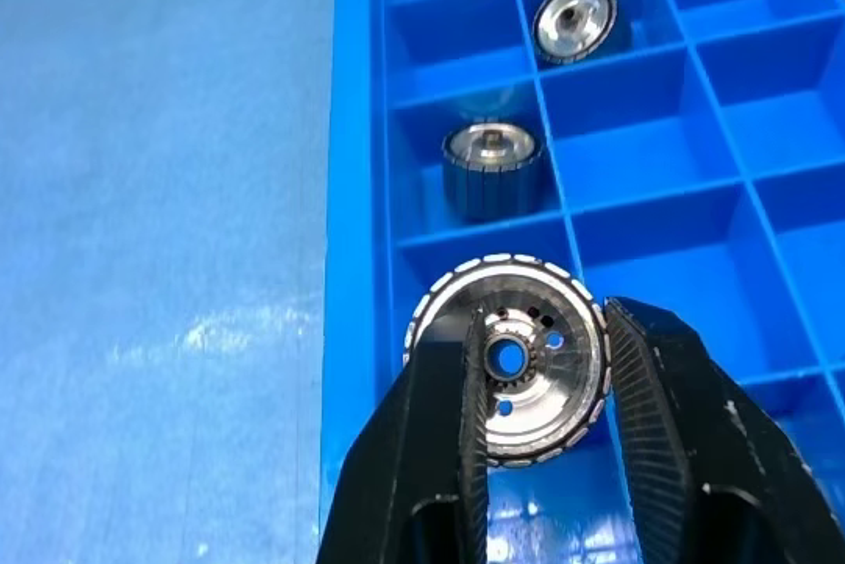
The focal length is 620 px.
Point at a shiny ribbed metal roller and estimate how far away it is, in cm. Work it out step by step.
Pixel: (544, 327)
Opposite edges: (451, 273), (585, 431)
Size in pixels = sqrt((585 - 451)^2 + (431 - 273)^2) = 207 px
Physical size ≈ 3.8 cm
Depth = focal length * physical size / size in pixels = 620 * 3.8 / 207 = 11.4 cm
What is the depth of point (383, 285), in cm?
16.0
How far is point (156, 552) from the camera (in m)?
0.185
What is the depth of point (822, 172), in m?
0.174
